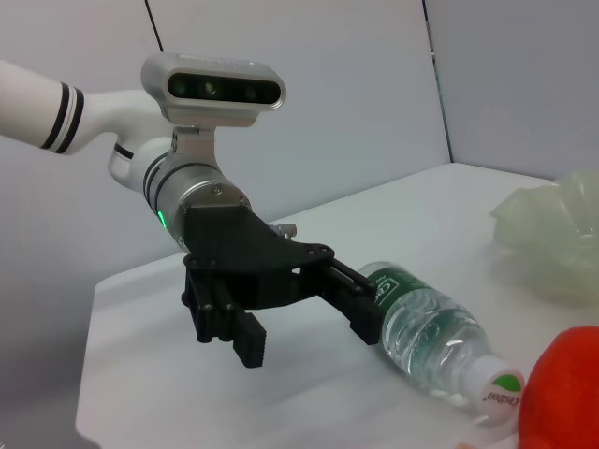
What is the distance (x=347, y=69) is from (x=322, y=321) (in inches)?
19.51

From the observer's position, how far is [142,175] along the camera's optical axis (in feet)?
1.461

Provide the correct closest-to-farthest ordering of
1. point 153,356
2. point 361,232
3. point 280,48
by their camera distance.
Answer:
point 153,356 → point 361,232 → point 280,48

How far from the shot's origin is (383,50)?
90.2 cm

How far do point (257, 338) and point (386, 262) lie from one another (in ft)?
0.762

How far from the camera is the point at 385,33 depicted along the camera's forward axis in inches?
35.23

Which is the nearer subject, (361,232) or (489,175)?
(361,232)

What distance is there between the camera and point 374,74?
0.909 metres

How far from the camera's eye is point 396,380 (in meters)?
0.414

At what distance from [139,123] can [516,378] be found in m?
0.338

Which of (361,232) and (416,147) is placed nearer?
(361,232)

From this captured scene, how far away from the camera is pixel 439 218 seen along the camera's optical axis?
72.3 cm

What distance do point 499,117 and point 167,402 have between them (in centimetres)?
61.2

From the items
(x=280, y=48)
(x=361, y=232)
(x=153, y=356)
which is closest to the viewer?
(x=153, y=356)

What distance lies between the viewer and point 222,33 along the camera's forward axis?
32.40 inches

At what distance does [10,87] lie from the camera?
1.377 ft

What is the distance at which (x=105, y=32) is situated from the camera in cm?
77.8

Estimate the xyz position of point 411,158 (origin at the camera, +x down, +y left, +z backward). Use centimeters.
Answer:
(-11.5, -18.0, -96.9)

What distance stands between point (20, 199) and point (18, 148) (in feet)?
0.239

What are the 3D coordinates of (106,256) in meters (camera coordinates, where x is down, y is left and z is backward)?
(0.047, 0.302, -0.861)

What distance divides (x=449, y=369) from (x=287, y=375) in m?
0.150

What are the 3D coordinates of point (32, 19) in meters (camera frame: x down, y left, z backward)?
(-0.270, 0.357, -0.747)

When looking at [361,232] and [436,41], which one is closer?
[361,232]
